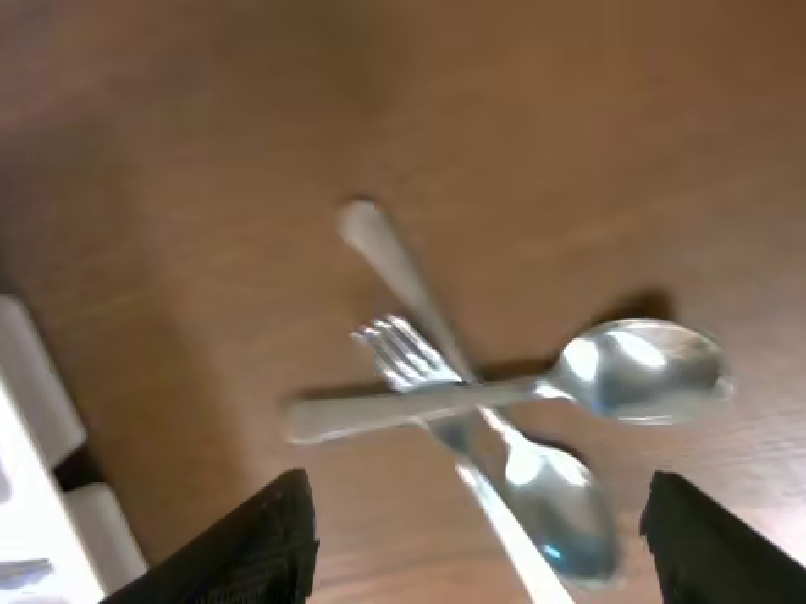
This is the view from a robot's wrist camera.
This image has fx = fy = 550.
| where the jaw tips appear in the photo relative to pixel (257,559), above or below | Above. |
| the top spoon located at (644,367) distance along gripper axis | 12.3 centimetres. |
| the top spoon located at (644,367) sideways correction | 6.8 centimetres to the right. |
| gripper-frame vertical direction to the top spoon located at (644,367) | Down. |
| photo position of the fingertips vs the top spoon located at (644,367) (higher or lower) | Lower. |
